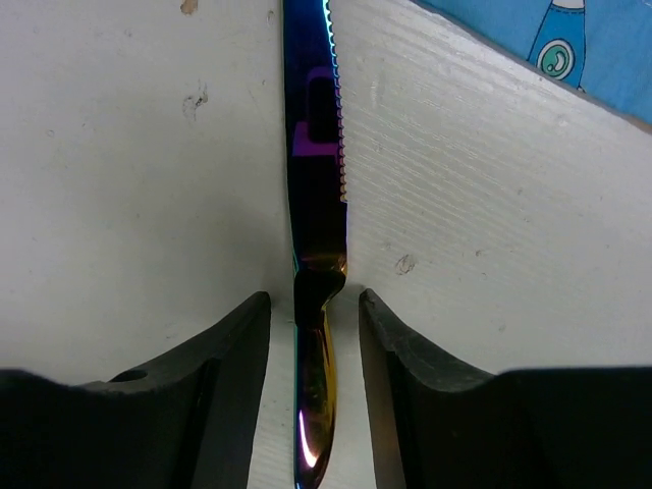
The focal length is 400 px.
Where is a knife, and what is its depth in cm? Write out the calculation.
Position in the image: (313, 116)
Opposite edges: (293, 244), (345, 243)
Apparent size = √((345 − 293)² + (244 − 243)²) = 52 px
Physical size ≈ 1.8 cm
Depth = focal length × physical size / apparent size = 400 × 1.8 / 52 = 13.8 cm
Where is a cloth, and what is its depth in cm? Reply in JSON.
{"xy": [589, 45], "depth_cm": 12.0}
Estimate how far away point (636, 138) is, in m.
0.130
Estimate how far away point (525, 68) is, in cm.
12.3
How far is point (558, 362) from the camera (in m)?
0.160
